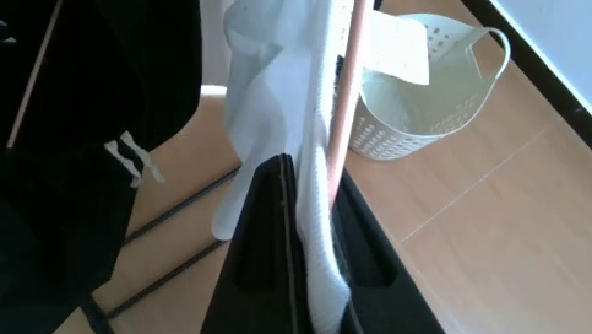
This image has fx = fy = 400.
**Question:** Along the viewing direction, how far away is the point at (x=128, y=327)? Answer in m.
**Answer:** 1.09 m.

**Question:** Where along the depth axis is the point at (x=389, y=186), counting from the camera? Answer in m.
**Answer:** 1.36 m.

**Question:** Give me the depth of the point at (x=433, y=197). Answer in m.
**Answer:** 1.37 m.

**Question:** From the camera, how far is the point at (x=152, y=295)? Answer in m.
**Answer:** 1.13 m.

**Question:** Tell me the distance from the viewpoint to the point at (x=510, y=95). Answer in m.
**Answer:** 1.51 m.

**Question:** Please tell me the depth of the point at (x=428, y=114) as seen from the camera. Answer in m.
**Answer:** 1.36 m.

